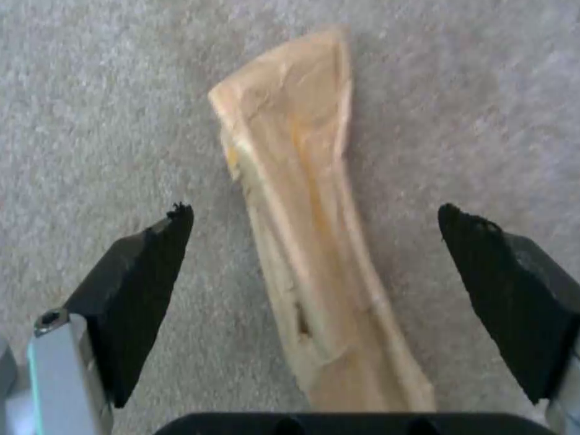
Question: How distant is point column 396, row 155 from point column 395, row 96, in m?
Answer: Roughly 0.026 meters.

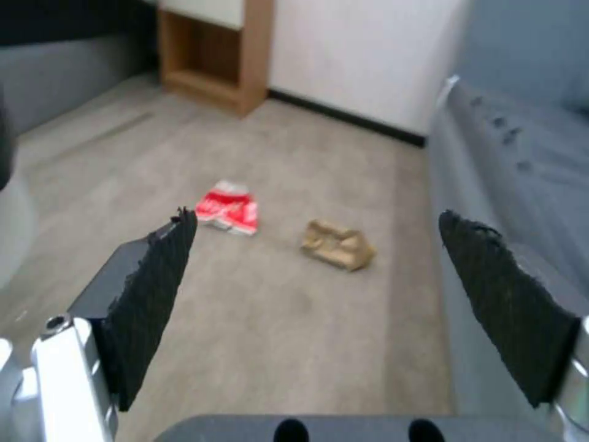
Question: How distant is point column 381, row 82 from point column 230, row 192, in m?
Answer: Roughly 0.952 meters.

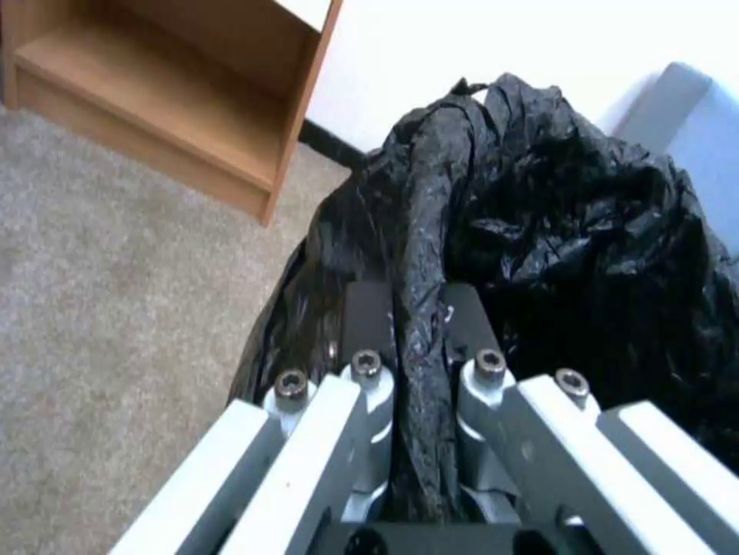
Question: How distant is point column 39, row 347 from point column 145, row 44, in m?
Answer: Roughly 0.502 meters.

